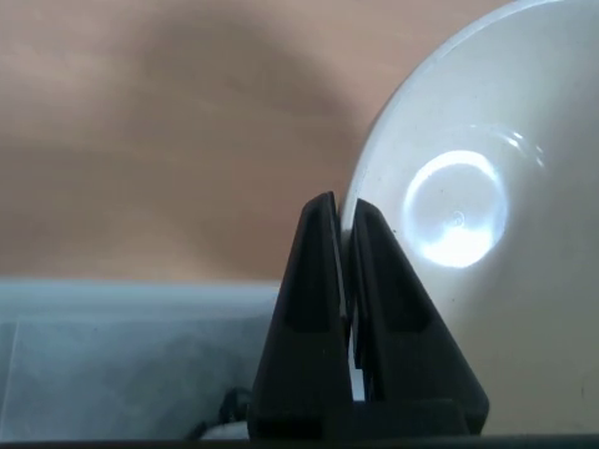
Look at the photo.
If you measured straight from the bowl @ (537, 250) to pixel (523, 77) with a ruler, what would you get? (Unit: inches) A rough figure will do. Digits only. 3
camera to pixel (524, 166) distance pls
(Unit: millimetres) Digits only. 165
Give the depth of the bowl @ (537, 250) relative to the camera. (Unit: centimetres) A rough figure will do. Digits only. 17
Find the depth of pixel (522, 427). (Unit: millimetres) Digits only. 138
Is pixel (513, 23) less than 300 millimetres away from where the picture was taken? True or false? true
